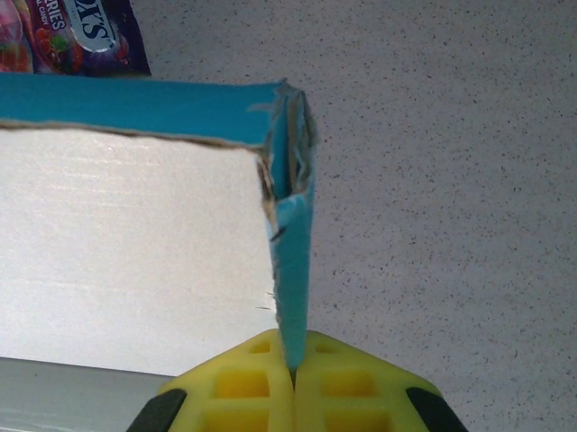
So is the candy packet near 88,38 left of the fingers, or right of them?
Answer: left
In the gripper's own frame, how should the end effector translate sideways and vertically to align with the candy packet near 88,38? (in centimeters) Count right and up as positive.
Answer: (-18.6, 8.0)
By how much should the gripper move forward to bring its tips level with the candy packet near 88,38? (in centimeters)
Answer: 29.0
